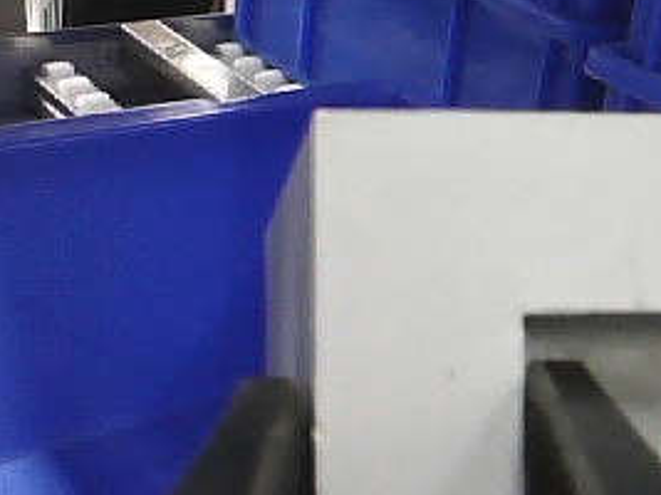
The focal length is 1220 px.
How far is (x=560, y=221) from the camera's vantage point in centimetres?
12.5

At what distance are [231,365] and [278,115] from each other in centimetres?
14.0

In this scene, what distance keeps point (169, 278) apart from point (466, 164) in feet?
1.608

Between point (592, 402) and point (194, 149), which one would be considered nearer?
point (592, 402)

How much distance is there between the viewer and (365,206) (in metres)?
0.123

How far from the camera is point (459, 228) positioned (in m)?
0.124

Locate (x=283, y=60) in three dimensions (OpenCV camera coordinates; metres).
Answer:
(-0.043, -0.166, 1.078)

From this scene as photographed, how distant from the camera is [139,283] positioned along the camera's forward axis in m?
0.596

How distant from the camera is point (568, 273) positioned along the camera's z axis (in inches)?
4.89

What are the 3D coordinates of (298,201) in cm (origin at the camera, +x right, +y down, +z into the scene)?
(-0.3, -0.5, 12.9)

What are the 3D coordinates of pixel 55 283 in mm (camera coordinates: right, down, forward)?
(-125, 16, 568)

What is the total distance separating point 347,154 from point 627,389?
0.132ft

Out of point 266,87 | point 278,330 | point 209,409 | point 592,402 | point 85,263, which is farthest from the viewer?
point 266,87

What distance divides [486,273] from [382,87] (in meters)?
0.528

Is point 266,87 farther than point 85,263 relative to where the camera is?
Yes

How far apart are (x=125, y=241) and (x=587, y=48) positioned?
338 mm

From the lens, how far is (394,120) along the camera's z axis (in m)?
0.125

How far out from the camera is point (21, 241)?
54.7 centimetres

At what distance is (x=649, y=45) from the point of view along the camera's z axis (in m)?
0.707

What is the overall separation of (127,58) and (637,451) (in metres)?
1.002

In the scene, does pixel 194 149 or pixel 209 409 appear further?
pixel 209 409

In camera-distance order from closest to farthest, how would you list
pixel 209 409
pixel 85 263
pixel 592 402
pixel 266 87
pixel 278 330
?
pixel 592 402 < pixel 278 330 < pixel 85 263 < pixel 209 409 < pixel 266 87

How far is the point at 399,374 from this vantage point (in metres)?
0.120
